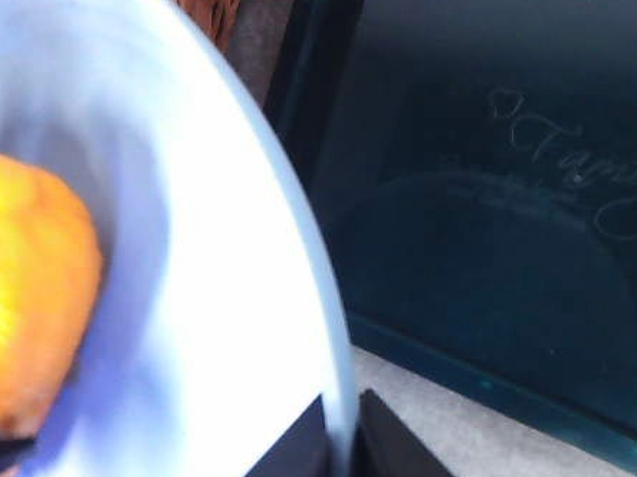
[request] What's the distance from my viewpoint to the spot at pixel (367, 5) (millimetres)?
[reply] roughly 264 millimetres
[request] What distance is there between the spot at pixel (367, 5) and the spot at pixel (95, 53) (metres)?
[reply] roughly 0.147 metres
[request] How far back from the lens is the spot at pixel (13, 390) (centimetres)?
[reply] roughly 14.8 centimetres
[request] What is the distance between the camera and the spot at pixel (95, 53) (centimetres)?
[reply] roughly 14.7 centimetres
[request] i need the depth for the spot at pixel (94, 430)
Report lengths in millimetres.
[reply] roughly 168 millimetres
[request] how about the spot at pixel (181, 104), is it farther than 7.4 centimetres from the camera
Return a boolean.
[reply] true
